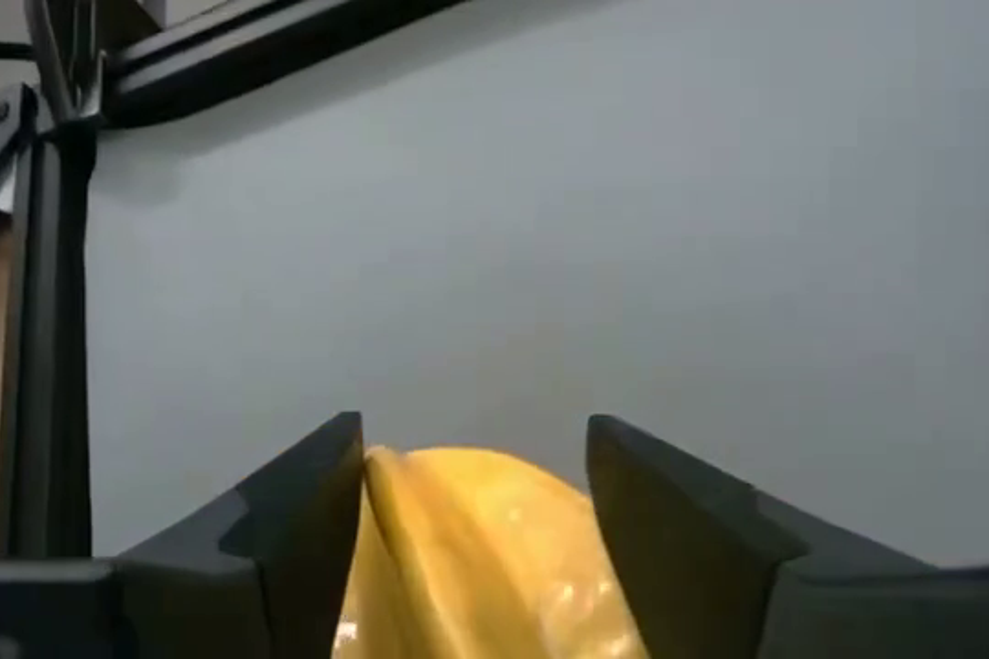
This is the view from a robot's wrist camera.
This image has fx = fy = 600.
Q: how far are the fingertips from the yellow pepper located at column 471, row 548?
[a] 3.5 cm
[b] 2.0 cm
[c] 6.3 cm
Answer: b
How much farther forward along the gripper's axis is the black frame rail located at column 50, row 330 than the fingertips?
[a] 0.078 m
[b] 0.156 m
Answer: a
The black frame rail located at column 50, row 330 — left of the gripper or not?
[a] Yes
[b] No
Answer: a
